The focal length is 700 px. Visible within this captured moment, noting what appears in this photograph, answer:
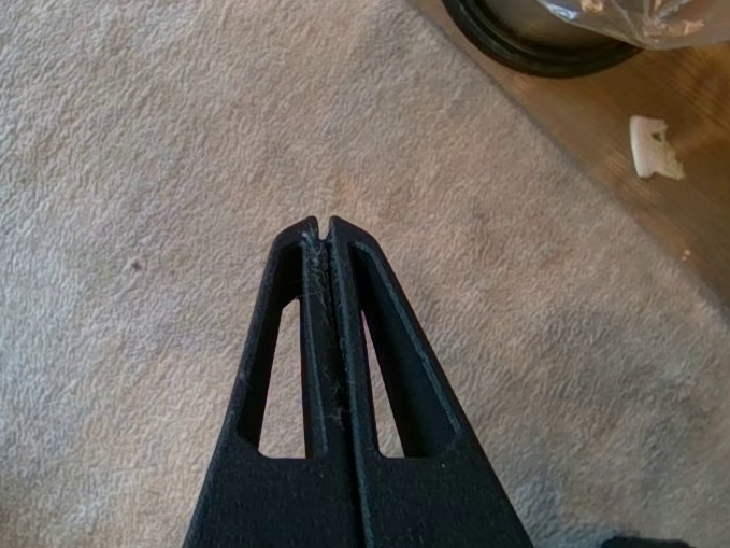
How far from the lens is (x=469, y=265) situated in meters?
0.647

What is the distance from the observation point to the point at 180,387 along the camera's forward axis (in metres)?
0.609

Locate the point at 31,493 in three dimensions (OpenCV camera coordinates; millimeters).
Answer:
(-296, 196, 590)

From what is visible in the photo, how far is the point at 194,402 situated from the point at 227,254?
5.28 inches

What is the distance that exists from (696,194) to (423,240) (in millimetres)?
251

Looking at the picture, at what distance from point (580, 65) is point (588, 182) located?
102 millimetres

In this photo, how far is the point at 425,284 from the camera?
0.641 meters

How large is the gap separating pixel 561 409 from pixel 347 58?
1.203 ft

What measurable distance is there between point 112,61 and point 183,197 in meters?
0.133

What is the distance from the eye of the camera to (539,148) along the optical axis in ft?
2.149

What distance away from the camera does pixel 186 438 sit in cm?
61.1

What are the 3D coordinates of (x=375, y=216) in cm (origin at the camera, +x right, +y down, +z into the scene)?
(0.7, -4.9, 63.2)

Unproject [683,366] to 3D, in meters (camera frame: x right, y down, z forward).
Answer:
(0.283, 0.084, 0.682)

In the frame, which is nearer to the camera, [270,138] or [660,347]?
[270,138]

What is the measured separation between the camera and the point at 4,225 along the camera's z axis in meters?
0.579

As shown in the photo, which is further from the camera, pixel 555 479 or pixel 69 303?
pixel 555 479

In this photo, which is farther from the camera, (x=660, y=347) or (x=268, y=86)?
(x=660, y=347)

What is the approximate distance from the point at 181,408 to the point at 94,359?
8.9cm

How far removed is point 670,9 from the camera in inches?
14.10

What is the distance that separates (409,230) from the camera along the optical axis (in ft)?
2.092

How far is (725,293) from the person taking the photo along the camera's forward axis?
0.688 meters
